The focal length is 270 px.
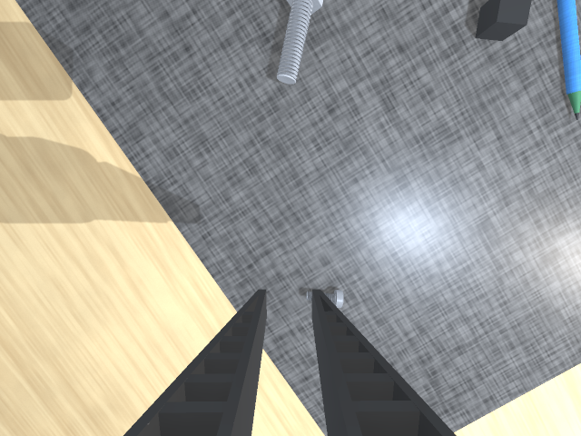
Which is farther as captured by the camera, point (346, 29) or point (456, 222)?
point (456, 222)

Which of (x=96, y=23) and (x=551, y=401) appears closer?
(x=96, y=23)

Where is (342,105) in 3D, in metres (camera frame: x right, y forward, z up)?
(0.043, 0.221, 0.093)

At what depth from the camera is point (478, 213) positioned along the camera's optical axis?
0.234 metres

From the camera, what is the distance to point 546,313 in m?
0.247

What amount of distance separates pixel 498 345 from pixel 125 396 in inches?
14.17

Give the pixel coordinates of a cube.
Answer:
(502,18)

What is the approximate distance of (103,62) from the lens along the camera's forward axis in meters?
0.214

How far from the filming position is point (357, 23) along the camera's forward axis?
0.212 meters

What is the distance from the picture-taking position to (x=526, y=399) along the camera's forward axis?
26.2cm

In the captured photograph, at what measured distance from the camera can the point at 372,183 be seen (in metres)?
0.230

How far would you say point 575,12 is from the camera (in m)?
0.204

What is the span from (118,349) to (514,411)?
1.277ft

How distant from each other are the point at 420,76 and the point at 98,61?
0.262 meters

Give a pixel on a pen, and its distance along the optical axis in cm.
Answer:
(570, 52), 20.9 cm

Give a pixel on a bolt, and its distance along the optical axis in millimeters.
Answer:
[295,38], 196 millimeters

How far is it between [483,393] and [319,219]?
23.5 cm

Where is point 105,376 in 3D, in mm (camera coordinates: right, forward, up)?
(-176, 254, -151)

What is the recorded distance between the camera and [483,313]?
0.247 m

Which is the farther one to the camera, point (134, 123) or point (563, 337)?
point (563, 337)
